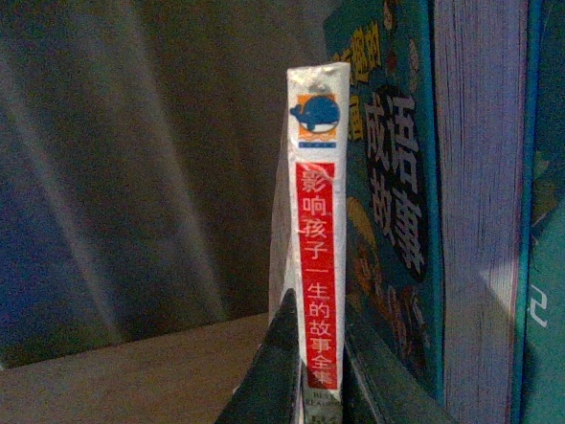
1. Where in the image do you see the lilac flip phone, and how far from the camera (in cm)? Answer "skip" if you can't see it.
skip
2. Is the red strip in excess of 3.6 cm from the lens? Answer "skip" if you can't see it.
yes
